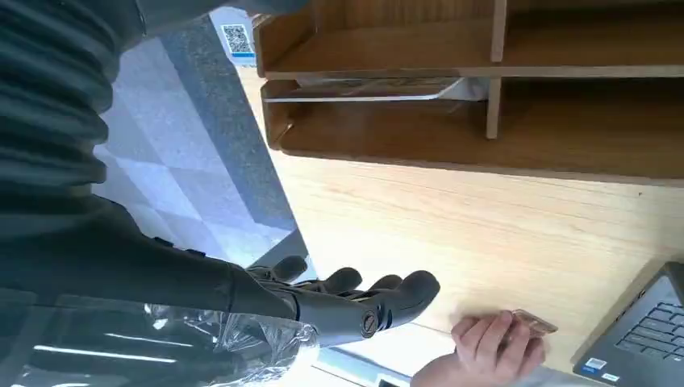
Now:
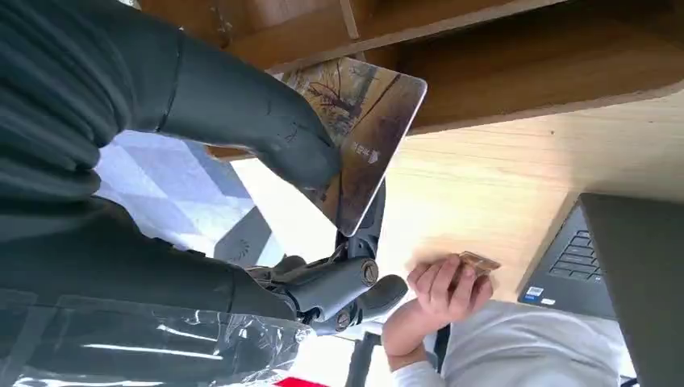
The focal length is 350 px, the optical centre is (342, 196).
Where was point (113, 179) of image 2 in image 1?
[153, 196]
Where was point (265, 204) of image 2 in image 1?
[311, 237]
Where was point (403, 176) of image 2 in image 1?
[462, 224]
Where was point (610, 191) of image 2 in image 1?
out of view
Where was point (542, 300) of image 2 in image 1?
[603, 375]
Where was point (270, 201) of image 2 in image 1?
[317, 235]
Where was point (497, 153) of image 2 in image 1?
[573, 210]
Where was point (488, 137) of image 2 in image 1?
[566, 192]
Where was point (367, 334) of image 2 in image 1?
[383, 383]
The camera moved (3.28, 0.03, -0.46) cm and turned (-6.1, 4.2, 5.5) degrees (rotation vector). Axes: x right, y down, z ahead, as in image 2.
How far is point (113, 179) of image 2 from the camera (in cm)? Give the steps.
In image 1: (153, 196)
Lens distortion: small
Without the rotation = (153, 196) rotated by (6.1, -4.2, -5.5) degrees = (117, 178)
Parallax in x = 117 - 113 = 4 px, too small to triangulate
Depth ≈ 228.8 cm
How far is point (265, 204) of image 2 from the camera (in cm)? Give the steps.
In image 1: (311, 237)
Lens distortion: small
Without the rotation = (311, 237) rotated by (6.1, -4.2, -5.5) degrees = (288, 204)
Parallax in x = 288 - 265 = 23 px
Pixels from centre = 288 - 342 = -54 px
Depth = (focal length * move right - pixels from centre * move ahead) / parallax = (350 * 3.28 - (-54) * (-0.46)) / 23 = (1148 - 24.84) / 23 = 1123.16 / 23 = 48.8 cm
